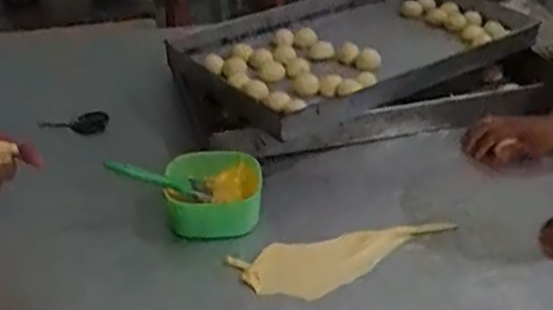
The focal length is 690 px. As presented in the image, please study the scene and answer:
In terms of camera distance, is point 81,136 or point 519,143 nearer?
point 519,143

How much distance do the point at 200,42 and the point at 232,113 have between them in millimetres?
148

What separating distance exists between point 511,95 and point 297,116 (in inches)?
16.78

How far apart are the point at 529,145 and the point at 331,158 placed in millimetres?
322

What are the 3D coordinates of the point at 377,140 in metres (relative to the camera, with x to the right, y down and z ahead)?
(0.168, -0.024, 1.134)

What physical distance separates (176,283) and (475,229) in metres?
0.423

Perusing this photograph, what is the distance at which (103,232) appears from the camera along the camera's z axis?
1022mm

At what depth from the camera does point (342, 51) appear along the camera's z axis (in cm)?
133.5

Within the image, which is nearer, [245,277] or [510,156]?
[245,277]

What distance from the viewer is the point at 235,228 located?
3.162 feet

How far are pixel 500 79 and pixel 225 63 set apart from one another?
51.0 centimetres

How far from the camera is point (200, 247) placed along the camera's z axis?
96.2 cm

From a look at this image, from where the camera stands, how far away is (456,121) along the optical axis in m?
1.189

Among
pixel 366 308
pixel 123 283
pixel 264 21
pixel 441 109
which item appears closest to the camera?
pixel 366 308

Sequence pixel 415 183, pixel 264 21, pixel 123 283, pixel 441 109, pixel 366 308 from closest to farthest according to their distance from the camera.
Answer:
1. pixel 366 308
2. pixel 123 283
3. pixel 415 183
4. pixel 441 109
5. pixel 264 21

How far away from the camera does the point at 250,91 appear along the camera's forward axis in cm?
118.9

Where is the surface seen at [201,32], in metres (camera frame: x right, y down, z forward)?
(-0.141, -0.229, 1.283)

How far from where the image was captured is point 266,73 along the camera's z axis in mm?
1231

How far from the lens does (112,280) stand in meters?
0.957

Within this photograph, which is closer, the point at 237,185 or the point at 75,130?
the point at 237,185

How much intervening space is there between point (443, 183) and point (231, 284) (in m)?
0.391

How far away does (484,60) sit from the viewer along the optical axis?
123.8 cm

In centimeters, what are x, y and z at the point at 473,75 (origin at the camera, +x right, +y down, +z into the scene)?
(35.5, -14.3, 123.0)
